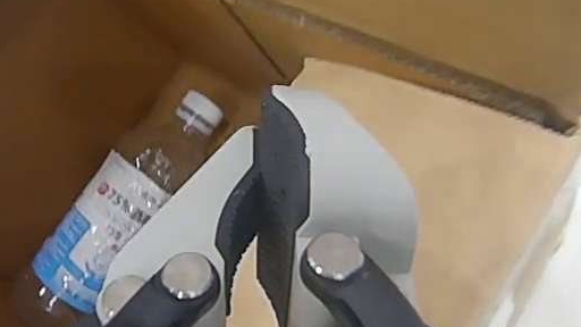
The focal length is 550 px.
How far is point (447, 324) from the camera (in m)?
0.150
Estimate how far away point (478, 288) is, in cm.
15.0
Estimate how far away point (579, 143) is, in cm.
15.1
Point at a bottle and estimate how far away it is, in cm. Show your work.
Pixel: (58, 287)
Endpoints: (31, 326), (203, 96)
Size in pixels = √((203 − 31)² + (326 − 96)²) = 287 px
Actual size ≈ 18.4 cm
Depth = focal length × actual size / size in pixels = 550 × 18.4 / 287 = 35.3 cm
